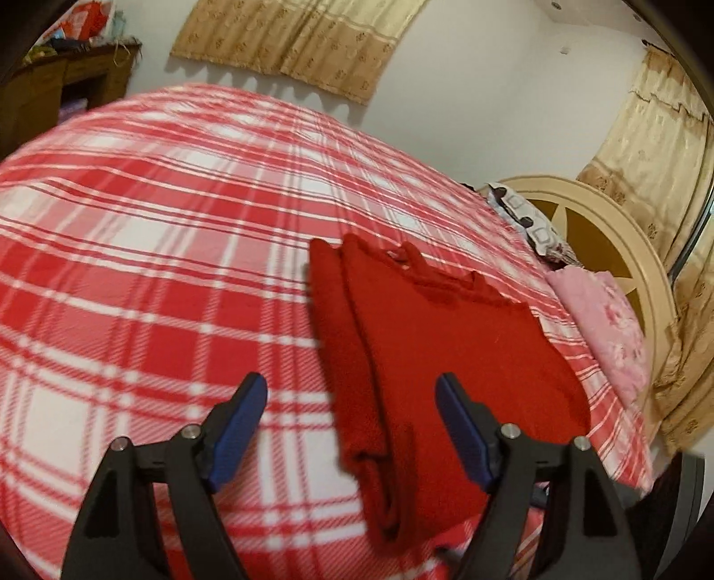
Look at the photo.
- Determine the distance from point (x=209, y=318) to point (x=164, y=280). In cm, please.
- 4.3 cm
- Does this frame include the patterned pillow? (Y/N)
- Y
